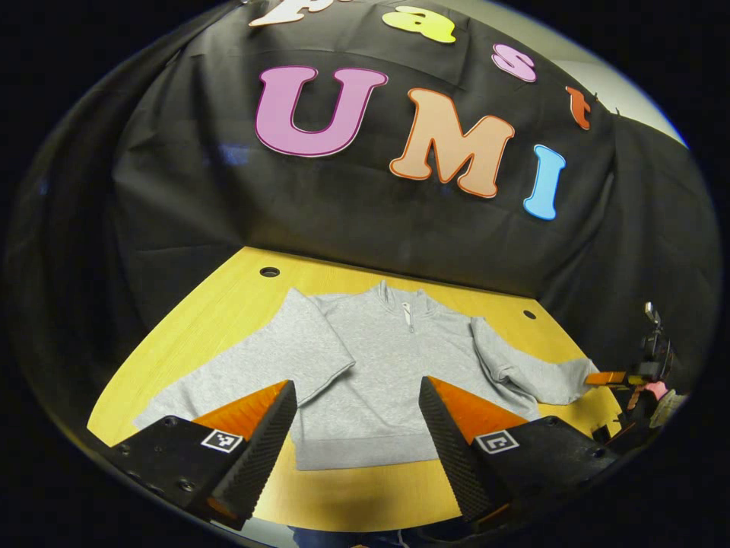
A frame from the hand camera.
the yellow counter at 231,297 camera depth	45 centimetres
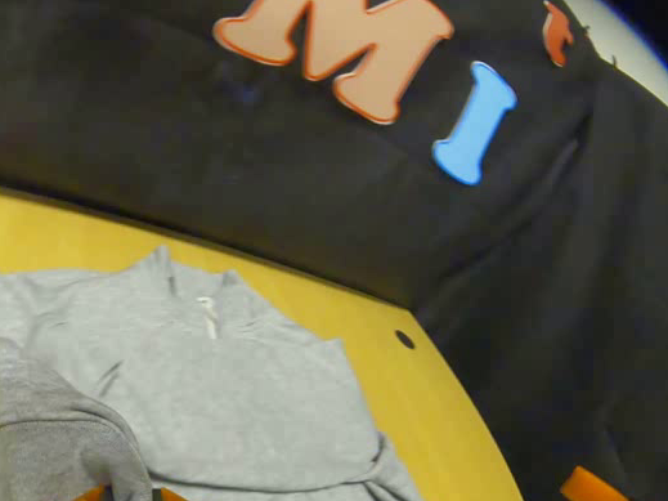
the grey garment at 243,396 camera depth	36 centimetres
